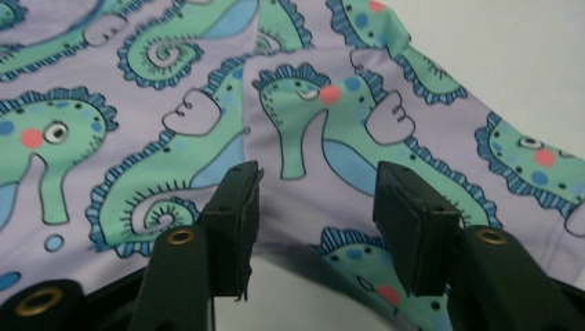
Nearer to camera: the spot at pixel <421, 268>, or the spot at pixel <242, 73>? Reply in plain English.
From the camera's viewpoint, the closer of the spot at pixel <421, 268> and the spot at pixel <242, 73> is the spot at pixel <421, 268>.
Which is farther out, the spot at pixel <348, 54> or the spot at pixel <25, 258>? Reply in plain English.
Between the spot at pixel <25, 258> and the spot at pixel <348, 54>, the one that lies farther from the camera is the spot at pixel <348, 54>.
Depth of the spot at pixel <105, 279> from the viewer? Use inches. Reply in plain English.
In camera coordinates, the spot at pixel <105, 279> has a depth of 3.6 inches.
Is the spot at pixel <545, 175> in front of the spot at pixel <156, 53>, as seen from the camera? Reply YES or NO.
YES
